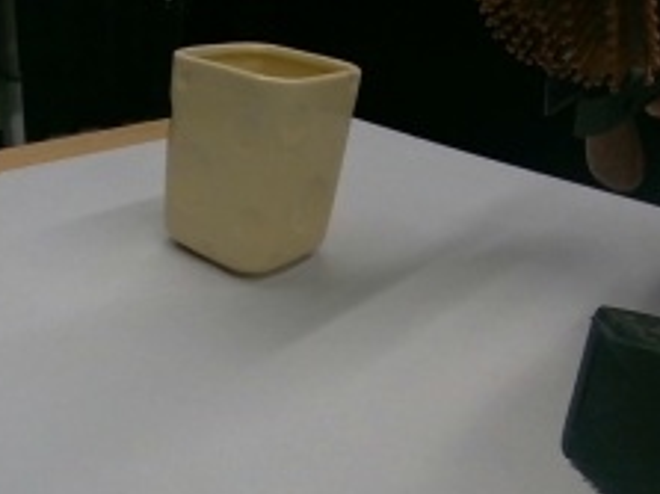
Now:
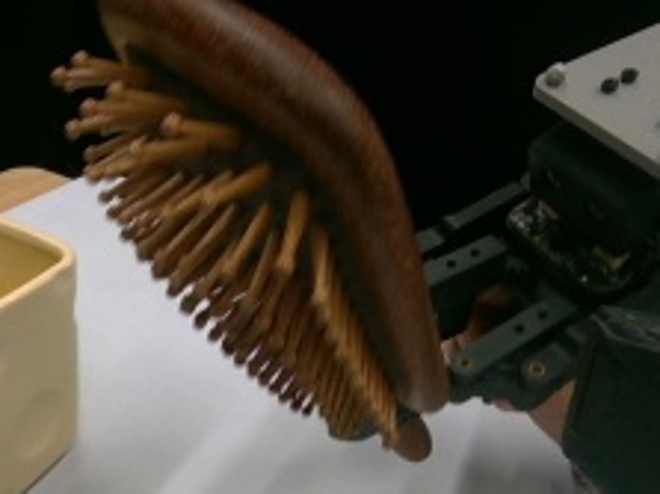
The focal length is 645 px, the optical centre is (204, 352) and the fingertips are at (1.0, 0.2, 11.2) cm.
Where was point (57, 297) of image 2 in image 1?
[348, 93]
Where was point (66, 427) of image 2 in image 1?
[322, 223]
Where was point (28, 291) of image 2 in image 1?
[333, 76]
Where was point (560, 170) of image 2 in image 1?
out of view
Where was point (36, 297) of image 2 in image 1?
[338, 84]
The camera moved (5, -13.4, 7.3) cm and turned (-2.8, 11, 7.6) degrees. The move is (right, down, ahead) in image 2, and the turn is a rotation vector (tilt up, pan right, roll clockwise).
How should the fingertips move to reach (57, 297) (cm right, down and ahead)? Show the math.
Same point in image 1: (348, 93)
Lens distortion: small
Corrected for the turn = (348, 93) rotated by (2.8, -11, -7.6) degrees = (186, 52)
Disparity in y = 52 - 297 = -245 px
Pixels from centre = 52 - 352 = -300 px
Depth = (focal length × move down - pixels from centre × move ahead) / disparity = (645 × (-13.4) - (-300) × 7.3) / (-245) = (-8643 - (-2190)) / (-245) = -6453 / (-245) = 26.3 cm
Right of the camera = (x - centre x) × depth / focal length = (57 - 204) × 26.3 / 645 = -6.0 cm
Down from the camera = (y - centre y) × depth / focal length = (297 - 352) × 26.3 / 645 = -2.2 cm
From the fingertips = (right, down, depth) - fingertips = (-6.0, -2.2, 26.3) - (1.0, 0.2, 11.2) = (-7.0, -2.4, 15.1) cm
Between the fingers? no
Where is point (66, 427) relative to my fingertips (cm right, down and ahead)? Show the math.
Same point in image 1: (322, 223)
Lens distortion: small
Corrected for the turn = (322, 223) rotated by (2.8, -11, -7.6) degrees = (178, 186)
Disparity in y = 186 - 427 = -241 px
Pixels from centre = 186 - 352 = -166 px
Depth = (focal length × move down - pixels from centre × move ahead) / disparity = (645 × (-13.4) - (-166) × 7.3) / (-241) = (-8643 - (-1211.8)) / (-241) = -7431.2 / (-241) = 30.8 cm
Right of the camera = (x - centre x) × depth / focal length = (66 - 204) × 30.8 / 645 = -6.6 cm
Down from the camera = (y - centre y) × depth / focal length = (427 - 352) × 30.8 / 645 = 3.6 cm
From the fingertips = (right, down, depth) - fingertips = (-6.6, 3.6, 30.8) - (1.0, 0.2, 11.2) = (-7.6, 3.4, 19.6) cm
Between the fingers? no
